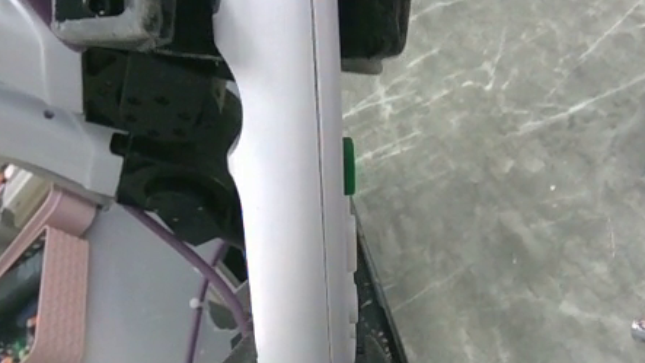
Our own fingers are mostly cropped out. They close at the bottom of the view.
[INFO] the white remote control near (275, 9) forward separation from the jaw tips along the approach axis: 1.2 cm
[INFO] the white remote control L-R distance from jaws: left: 0.4 cm
